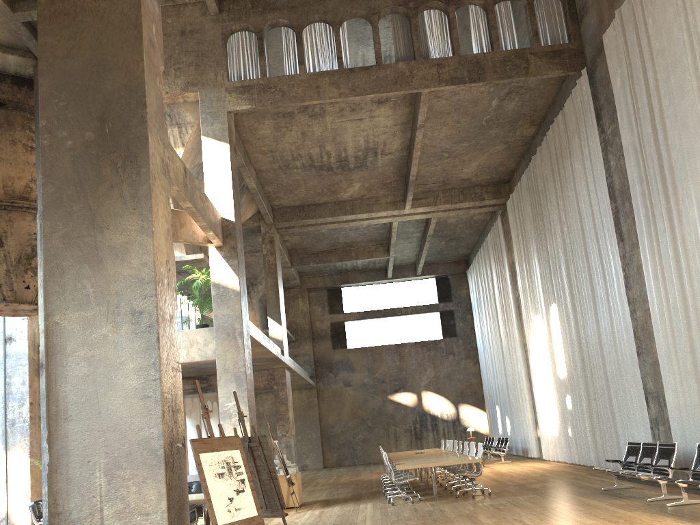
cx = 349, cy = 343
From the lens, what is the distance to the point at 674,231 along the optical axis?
32.9 feet

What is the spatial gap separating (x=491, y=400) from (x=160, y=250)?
73.4ft

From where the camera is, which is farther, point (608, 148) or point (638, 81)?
point (608, 148)

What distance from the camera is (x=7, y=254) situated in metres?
8.13

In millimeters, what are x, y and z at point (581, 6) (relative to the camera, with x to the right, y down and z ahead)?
(5057, -7370, 13129)

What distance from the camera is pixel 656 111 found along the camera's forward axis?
10.1 meters

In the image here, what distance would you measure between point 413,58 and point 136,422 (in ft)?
37.6

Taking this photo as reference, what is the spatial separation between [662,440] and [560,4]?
999 centimetres

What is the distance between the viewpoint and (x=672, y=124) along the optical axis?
966 centimetres

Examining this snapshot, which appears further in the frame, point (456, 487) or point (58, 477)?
point (456, 487)

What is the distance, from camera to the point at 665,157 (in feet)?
32.5

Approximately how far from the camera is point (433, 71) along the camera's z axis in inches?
524

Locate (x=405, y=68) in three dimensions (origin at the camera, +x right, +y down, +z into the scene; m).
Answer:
(1.24, -6.11, 13.34)

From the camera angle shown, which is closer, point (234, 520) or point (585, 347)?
point (234, 520)

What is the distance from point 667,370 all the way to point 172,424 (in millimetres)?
8764

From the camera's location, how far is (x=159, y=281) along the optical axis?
228 inches

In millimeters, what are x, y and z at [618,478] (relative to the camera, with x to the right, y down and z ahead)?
(4798, 2398, 10716)

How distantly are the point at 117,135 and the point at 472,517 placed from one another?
23.3 ft

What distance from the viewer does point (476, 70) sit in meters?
13.3

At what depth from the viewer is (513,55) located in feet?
43.6

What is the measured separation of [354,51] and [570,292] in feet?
35.2

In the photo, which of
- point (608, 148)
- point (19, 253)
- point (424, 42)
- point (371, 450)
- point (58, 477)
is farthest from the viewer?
point (371, 450)

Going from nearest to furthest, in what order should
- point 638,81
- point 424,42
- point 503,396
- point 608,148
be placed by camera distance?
point 638,81
point 608,148
point 424,42
point 503,396
